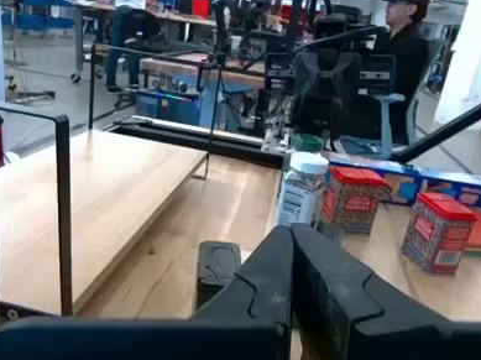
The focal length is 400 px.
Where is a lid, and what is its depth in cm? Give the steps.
Location: (307, 162)
Edges: (290, 158), (326, 167)
Span in pixels = √((326 − 290)² + (167 − 158)²) = 37 px
True span ≈ 4.3 cm
Depth = focal length × true span ÷ span in pixels = 400 × 4.3 ÷ 37 = 46.5 cm
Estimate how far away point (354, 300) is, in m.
0.064
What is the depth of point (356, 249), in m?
0.511
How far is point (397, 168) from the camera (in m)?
0.673
